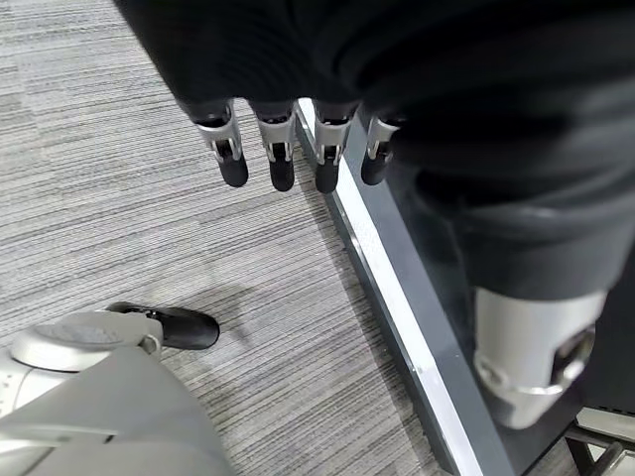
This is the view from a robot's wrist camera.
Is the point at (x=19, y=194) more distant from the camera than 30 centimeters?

yes

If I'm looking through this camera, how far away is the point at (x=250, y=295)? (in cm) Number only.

61.4

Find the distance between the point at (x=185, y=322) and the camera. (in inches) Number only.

20.8

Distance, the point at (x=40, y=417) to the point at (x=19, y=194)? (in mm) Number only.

605

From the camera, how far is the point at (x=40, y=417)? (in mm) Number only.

113

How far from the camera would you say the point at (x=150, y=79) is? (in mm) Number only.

622

